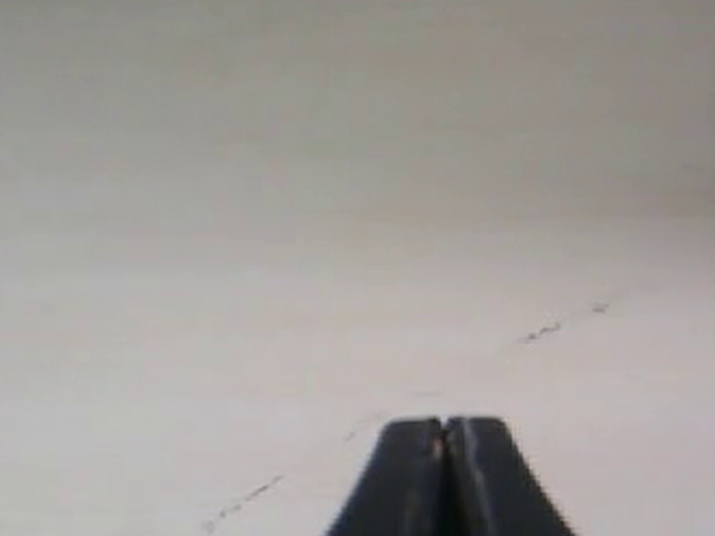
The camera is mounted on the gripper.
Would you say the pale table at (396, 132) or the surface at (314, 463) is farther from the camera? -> the pale table at (396, 132)
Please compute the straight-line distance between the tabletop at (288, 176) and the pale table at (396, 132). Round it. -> 6 centimetres
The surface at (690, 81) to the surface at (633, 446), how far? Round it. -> 23 centimetres
